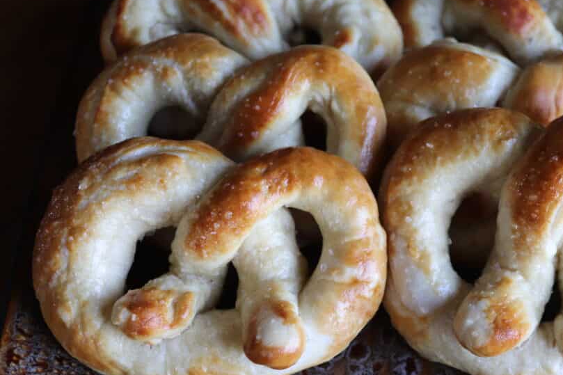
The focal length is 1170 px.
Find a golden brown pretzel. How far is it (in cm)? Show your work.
Location: (201, 260)
Edge pixels: (33, 271), (383, 257)
Apparent size = √((383 - 33)² + (271 - 257)²) = 350 px
Actual size ≈ 11.3 cm
Distance = focal length · actual size / apparent size = 1170 · 11.3 / 350 = 37.8 cm
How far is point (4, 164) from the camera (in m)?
0.470
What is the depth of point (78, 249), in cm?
37.8
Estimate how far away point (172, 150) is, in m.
0.386
